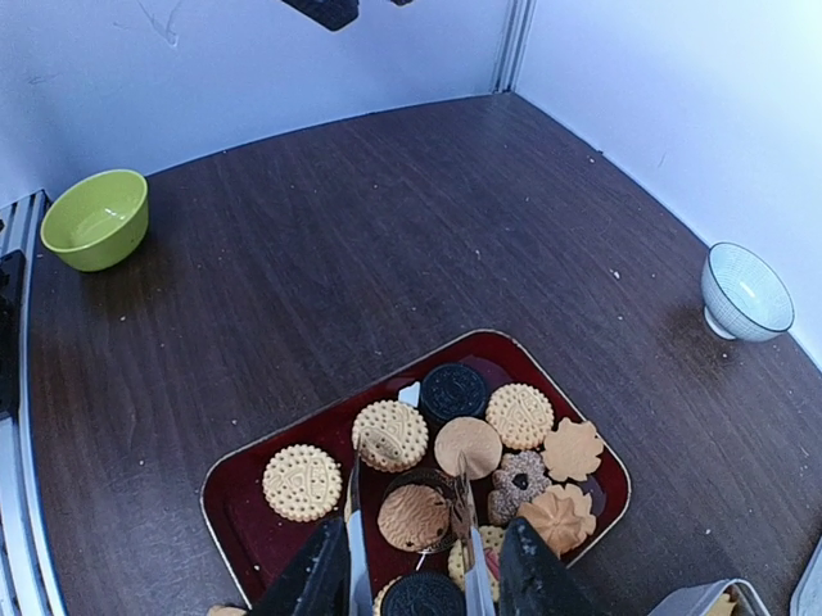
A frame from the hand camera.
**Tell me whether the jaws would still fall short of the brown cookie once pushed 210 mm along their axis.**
No.

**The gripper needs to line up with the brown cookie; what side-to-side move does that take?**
Roughly 4 mm left.

